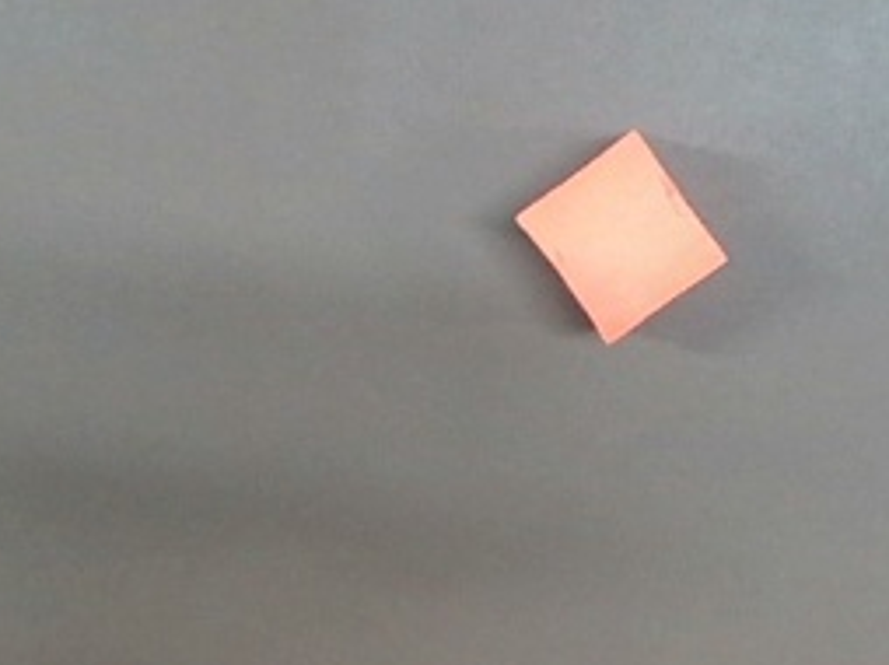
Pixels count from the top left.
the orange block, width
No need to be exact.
about 6 cm

